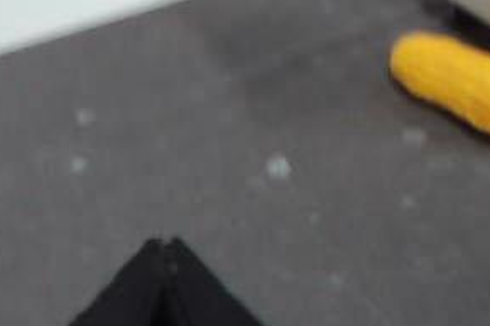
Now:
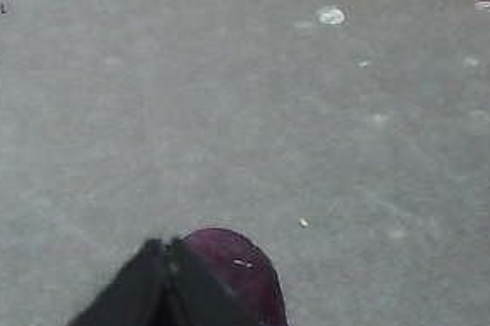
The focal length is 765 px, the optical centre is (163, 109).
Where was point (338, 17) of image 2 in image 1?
[285, 168]
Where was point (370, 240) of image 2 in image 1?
out of view
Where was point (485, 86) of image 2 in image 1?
[424, 228]
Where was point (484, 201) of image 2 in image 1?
out of view
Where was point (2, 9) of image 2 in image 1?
out of view
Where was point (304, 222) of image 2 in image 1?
out of view
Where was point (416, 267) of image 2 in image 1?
out of view
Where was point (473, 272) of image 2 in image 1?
out of view
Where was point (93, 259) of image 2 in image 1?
out of view
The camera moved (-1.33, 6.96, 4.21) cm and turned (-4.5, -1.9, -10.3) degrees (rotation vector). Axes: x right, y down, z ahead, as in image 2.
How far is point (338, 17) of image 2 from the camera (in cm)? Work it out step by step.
Same point in image 1: (285, 168)
Lens distortion: small
With the camera's turn undone = (285, 168) rotated by (4.5, 1.9, 10.3) degrees = (303, 131)
Shift in y = 131 - 17 = 114 px
Pixels from centre = 131 - 109 = 22 px
Depth = (focal length × move down - pixels from centre × move ahead) / shift = (765 × 6.96 - 22 × 4.21) / 114 = (5324.4 - 92.62) / 114 = 5231.78 / 114 = 45.9 cm
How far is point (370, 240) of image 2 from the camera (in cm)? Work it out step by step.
Same point in image 1: out of view, so can't triangulate
Depth by eye ≈ 29.8 cm
